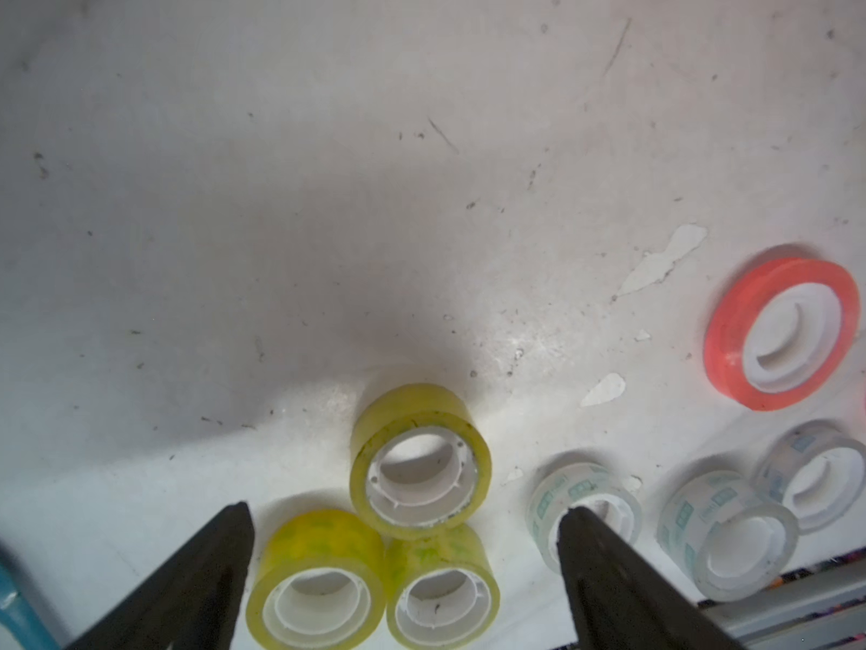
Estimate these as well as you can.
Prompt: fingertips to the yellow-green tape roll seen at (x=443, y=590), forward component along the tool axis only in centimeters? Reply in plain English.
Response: About 2.5cm, forward only.

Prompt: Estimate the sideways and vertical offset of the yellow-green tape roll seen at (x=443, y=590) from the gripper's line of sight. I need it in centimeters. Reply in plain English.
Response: It needs 1.3cm right and 7.3cm down.

